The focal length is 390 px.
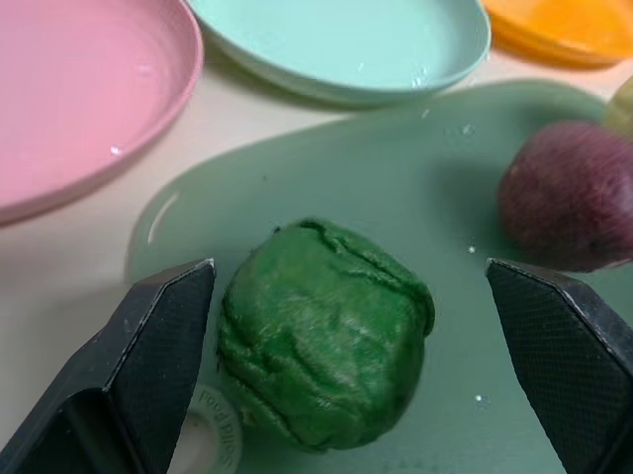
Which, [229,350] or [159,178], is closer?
[229,350]

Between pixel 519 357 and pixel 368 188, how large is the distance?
105 millimetres

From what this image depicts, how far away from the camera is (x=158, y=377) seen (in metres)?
0.069

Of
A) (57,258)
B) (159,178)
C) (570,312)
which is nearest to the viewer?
(570,312)

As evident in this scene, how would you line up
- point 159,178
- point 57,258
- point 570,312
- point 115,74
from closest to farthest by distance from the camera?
point 570,312, point 57,258, point 159,178, point 115,74

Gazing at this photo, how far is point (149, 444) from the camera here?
0.215 ft

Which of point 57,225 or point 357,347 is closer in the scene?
point 357,347

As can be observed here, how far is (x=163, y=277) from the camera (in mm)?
81

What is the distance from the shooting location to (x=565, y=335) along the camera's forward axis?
0.070 meters

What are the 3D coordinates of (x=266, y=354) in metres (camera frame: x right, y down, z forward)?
(-0.010, 0.024, 0.083)

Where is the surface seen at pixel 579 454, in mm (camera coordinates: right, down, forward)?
(45, 37, 67)

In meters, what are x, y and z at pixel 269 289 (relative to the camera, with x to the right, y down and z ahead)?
(-0.010, 0.012, 0.089)

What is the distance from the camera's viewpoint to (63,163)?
153 millimetres

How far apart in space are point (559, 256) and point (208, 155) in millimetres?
147

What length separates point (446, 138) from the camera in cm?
20.7

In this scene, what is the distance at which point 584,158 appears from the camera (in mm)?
134

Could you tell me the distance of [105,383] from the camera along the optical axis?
5.6cm

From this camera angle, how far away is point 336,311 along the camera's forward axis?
0.087 meters

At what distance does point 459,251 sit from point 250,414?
11.0 centimetres

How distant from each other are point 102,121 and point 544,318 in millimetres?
178

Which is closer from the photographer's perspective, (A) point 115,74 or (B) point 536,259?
(B) point 536,259

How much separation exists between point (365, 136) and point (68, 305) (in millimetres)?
146

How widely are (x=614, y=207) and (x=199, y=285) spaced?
0.438 feet
